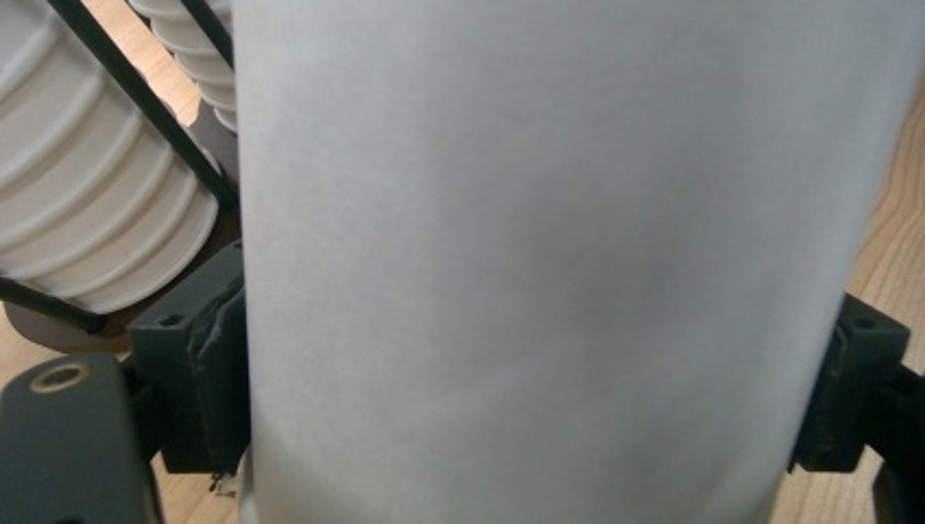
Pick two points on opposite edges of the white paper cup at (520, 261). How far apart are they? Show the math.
Physical span ≈ 7.5 cm
Edges: (245, 261), (851, 261)
Span in the image = 851 − 245 = 606 px
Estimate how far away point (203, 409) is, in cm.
6.8
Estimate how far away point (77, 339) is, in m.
0.172
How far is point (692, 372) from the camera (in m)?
0.052
